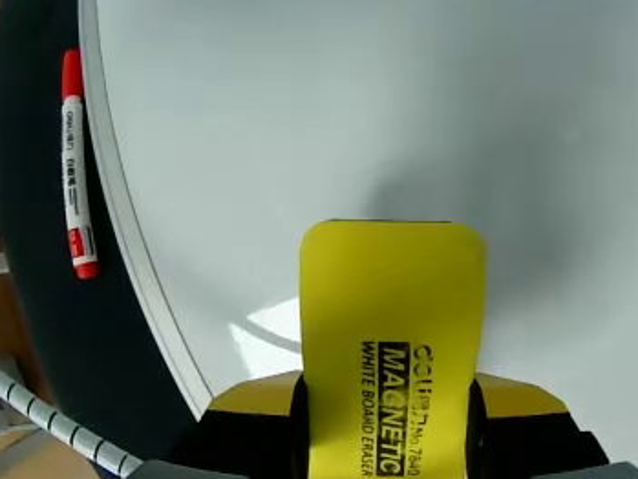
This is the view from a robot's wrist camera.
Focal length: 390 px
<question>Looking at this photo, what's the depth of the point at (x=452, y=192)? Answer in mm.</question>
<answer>It's 165 millimetres away.</answer>
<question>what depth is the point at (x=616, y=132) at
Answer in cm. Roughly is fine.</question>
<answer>Roughly 15 centimetres from the viewpoint.</answer>
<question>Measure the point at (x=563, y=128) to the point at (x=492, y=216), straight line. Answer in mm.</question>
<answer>Just about 59 millimetres.</answer>
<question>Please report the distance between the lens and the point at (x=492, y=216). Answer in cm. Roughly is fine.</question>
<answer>That's 16 centimetres.</answer>
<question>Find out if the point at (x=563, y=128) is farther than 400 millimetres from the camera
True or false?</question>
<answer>false</answer>
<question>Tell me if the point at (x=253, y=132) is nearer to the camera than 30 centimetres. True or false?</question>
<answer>true</answer>
